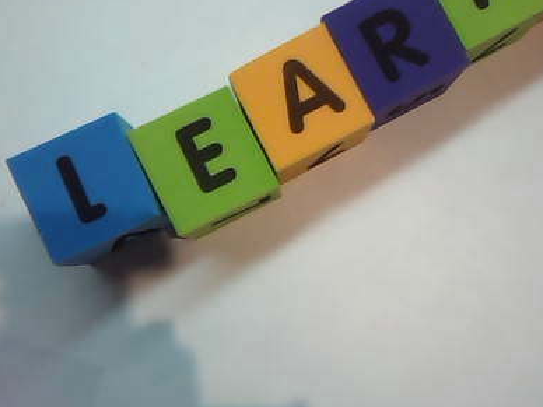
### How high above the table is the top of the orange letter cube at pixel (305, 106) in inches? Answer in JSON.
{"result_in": 2.1}

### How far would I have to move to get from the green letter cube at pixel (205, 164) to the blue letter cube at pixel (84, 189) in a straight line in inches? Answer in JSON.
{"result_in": 2.0}

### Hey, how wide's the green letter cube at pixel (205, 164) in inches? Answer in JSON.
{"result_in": 1.9}

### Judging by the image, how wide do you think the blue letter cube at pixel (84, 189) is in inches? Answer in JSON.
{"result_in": 2.0}

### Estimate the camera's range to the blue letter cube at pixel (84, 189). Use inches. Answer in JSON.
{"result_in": 10.6}

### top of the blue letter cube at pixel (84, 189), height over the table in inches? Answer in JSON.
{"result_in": 2.1}

